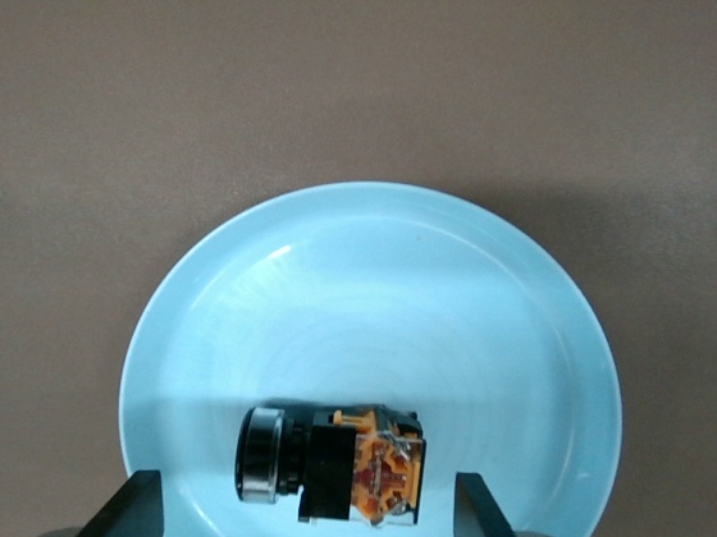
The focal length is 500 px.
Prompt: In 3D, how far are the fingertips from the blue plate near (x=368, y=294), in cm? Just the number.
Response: 7.6

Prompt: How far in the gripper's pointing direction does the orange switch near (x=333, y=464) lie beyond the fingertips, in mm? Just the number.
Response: 11

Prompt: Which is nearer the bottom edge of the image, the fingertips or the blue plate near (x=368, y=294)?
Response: the fingertips

